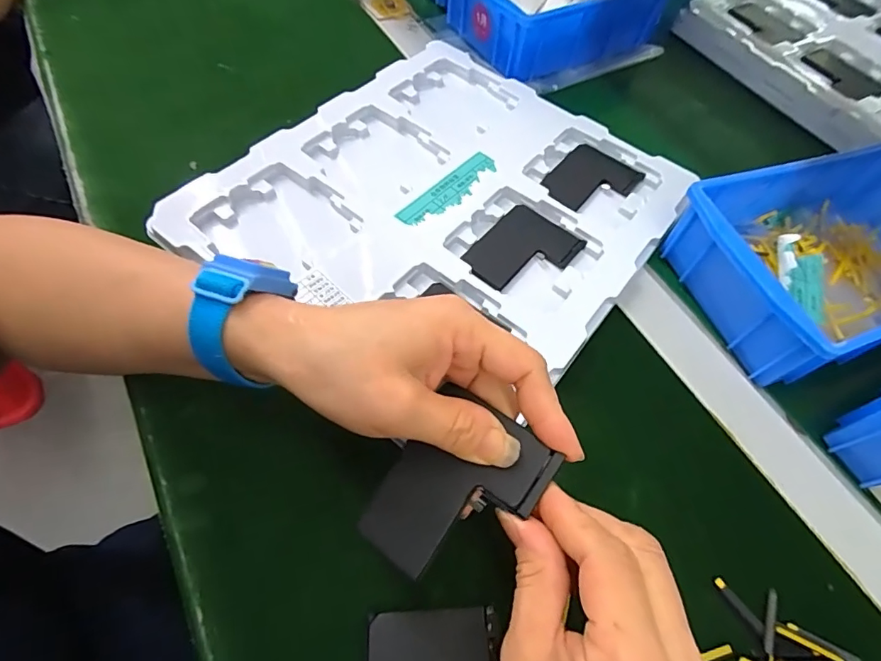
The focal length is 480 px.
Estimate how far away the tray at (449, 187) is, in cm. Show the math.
Edges: (159, 200), (571, 363)
Real size ≈ 33.7 cm
Size in pixels = √((571 - 159)² + (363 - 200)²) = 443 px
Distance from the camera = focal length × real size / size in pixels = 480 × 33.7 / 443 = 36.5 cm
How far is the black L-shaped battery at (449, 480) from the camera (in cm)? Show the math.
Edges: (508, 417), (409, 577)
Real size ≈ 7.9 cm
Size in pixels = √((508 - 409)² + (577 - 417)²) = 188 px
Distance from the camera = focal length × real size / size in pixels = 480 × 7.9 / 188 = 20.2 cm
